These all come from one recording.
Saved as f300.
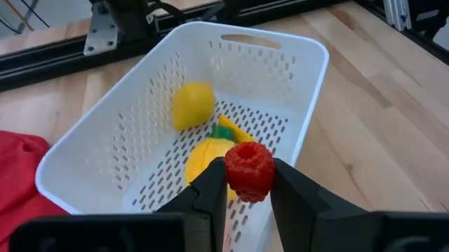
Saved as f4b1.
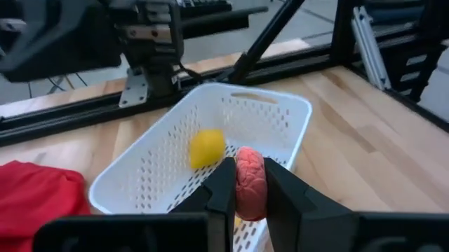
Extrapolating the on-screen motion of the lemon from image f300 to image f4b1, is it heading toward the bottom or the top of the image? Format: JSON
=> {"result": "the bottom"}
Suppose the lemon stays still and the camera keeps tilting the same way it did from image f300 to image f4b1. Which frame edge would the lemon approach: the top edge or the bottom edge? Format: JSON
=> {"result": "the bottom edge"}
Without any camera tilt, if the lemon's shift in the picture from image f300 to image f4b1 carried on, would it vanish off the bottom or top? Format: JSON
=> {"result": "bottom"}
